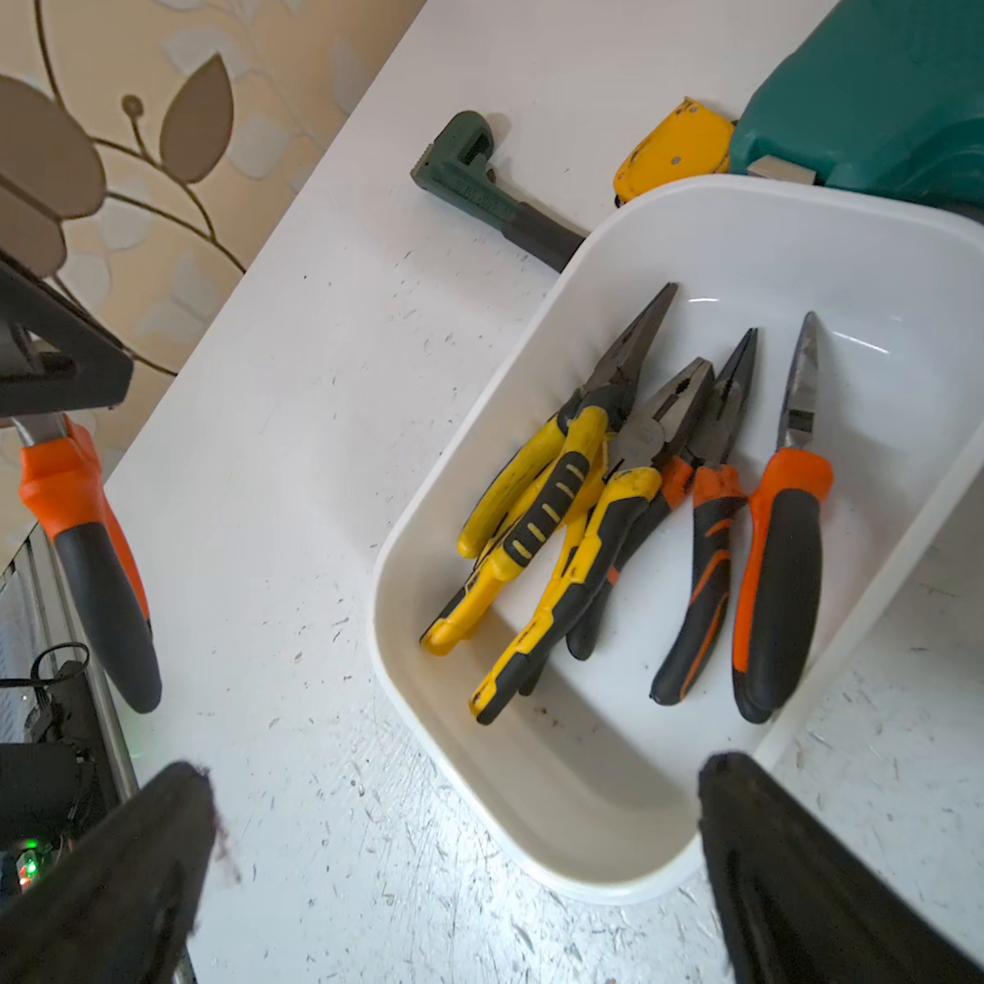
<question>The white plastic storage box at column 583, row 861 — how much sideways and how much up or down to line up?</question>
<answer>1.8 inches to the right, 4.1 inches down.</answer>
<question>Compute the depth of the white plastic storage box at column 583, row 861 in camera coordinates.</question>
<answer>7.4 inches.</answer>
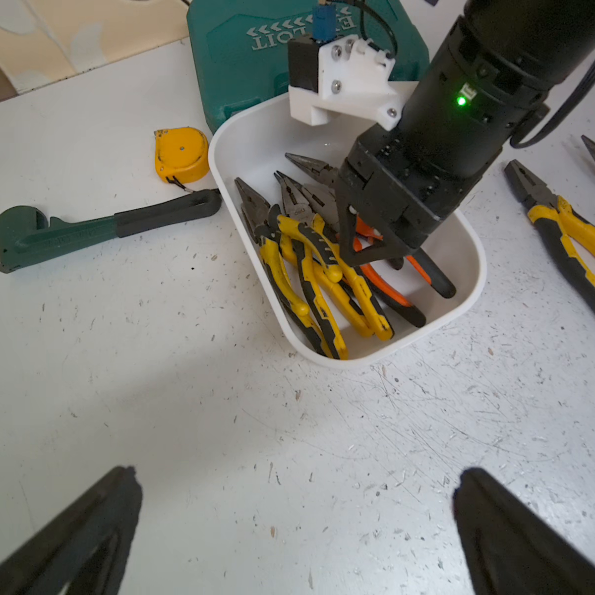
<question>The storage box at column 467, row 247 — how much sideways and how much up or down to line up?</question>
<answer>5.1 inches to the right, 0.1 inches up.</answer>
<question>Compute the depth of the storage box at column 467, row 247 in camera coordinates.</question>
<answer>10.1 inches.</answer>
